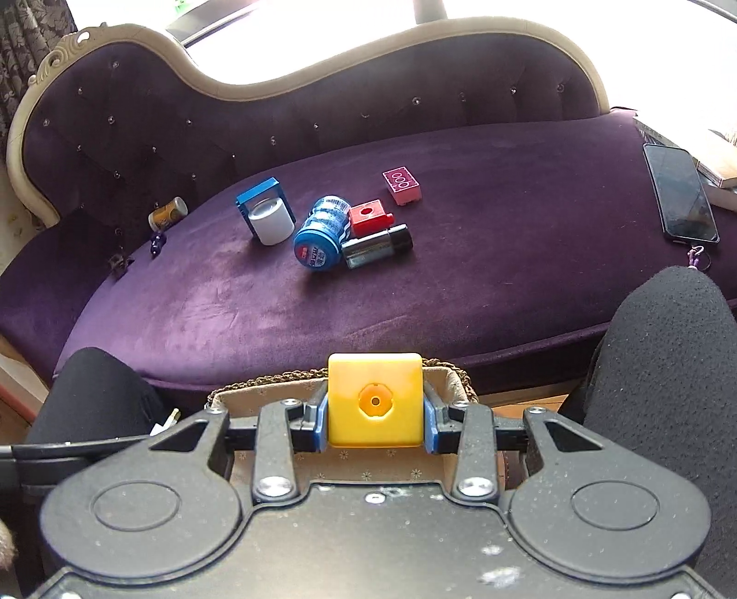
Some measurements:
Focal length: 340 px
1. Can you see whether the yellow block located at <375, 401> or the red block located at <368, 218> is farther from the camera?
The red block
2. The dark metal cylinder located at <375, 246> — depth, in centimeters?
32.5 cm
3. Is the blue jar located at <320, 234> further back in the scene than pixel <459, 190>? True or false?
False
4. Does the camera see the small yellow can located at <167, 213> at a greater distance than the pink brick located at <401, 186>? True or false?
True
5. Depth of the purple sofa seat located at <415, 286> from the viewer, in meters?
0.306 m
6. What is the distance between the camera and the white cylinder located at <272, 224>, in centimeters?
39.2 cm
